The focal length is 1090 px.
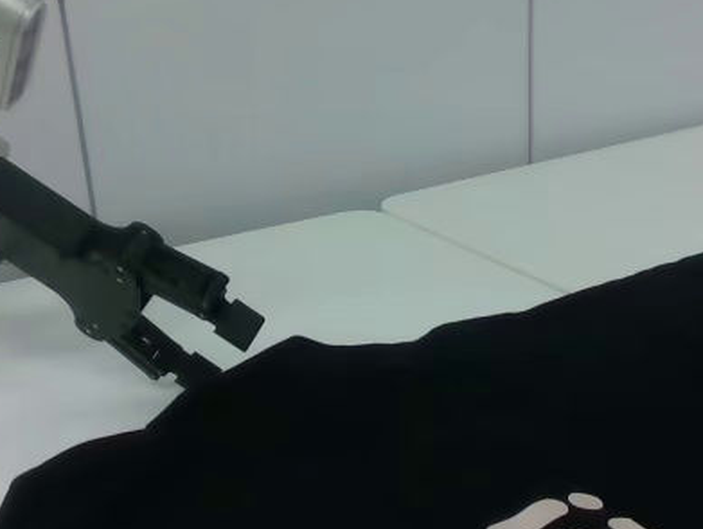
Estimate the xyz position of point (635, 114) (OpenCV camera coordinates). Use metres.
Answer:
(0.266, -0.141, 1.027)

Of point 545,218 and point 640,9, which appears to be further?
point 640,9

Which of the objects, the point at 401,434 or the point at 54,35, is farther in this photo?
the point at 54,35

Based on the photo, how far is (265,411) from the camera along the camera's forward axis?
0.535 meters

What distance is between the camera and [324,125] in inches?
35.22

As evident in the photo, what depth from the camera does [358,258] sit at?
29.77 inches

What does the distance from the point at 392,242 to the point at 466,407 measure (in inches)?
10.70

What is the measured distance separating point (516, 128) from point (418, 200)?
15.4cm

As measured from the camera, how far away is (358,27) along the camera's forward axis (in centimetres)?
88.3

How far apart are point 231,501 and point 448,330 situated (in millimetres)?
202

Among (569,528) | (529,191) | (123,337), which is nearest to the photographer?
(569,528)

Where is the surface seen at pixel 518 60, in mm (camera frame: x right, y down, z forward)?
(146, -179, 956)

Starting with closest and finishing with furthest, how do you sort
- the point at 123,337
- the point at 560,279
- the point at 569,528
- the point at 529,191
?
the point at 569,528 < the point at 123,337 < the point at 560,279 < the point at 529,191

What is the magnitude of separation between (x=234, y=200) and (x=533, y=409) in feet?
1.367

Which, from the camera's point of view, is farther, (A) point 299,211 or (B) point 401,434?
(A) point 299,211

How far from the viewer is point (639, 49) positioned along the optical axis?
1007mm

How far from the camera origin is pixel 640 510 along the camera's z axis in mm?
443

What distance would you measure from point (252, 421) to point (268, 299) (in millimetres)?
178

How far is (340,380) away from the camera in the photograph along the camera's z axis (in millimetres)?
561

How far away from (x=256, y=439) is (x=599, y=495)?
15.7cm

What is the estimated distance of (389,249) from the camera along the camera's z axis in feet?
2.535

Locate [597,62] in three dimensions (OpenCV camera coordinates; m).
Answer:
(0.223, -0.183, 0.991)

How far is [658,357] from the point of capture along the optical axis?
0.574 m
